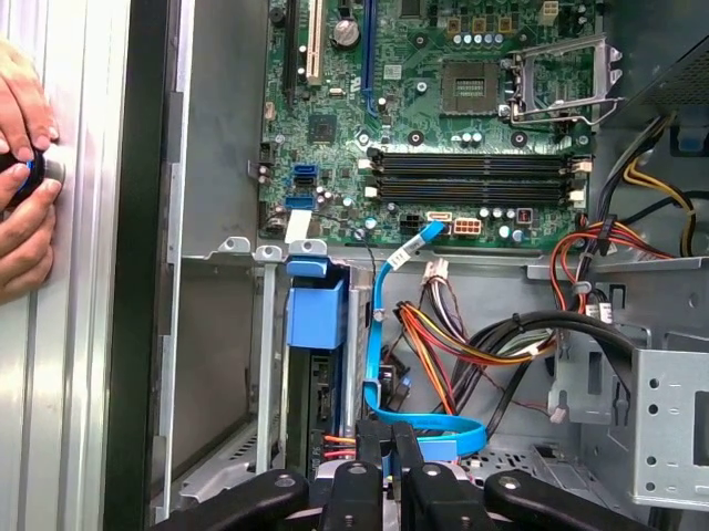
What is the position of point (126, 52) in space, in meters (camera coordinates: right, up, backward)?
(-0.101, 0.097, -0.192)

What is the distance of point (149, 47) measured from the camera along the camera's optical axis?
0.190 metres

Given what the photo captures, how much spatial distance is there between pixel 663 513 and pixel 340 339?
0.154 m

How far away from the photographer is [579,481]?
28.3 cm

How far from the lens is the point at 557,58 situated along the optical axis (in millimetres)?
317

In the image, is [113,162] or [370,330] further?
[113,162]

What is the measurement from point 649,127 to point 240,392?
34.6 centimetres

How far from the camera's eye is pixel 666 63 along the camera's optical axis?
0.773ft

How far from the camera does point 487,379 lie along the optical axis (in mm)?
332

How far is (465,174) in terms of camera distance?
319 mm

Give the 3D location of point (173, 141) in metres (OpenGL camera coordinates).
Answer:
(-0.080, 0.058, -0.193)

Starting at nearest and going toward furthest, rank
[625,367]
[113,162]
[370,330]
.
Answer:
[625,367], [370,330], [113,162]

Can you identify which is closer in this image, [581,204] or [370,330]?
[370,330]

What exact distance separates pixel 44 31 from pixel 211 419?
1.264 ft

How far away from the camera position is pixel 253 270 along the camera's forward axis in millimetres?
352

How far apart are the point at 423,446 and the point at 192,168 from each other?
19.6 cm

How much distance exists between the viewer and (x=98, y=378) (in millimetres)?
385

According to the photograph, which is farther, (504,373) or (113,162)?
(113,162)

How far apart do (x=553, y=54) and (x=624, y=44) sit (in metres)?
0.043

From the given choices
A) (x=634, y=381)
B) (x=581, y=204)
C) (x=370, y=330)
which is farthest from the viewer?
(x=581, y=204)

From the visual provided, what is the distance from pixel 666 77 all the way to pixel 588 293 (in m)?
0.133

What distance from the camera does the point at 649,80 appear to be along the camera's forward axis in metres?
0.253

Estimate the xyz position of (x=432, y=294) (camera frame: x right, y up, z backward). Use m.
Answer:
(0.057, -0.017, -0.320)
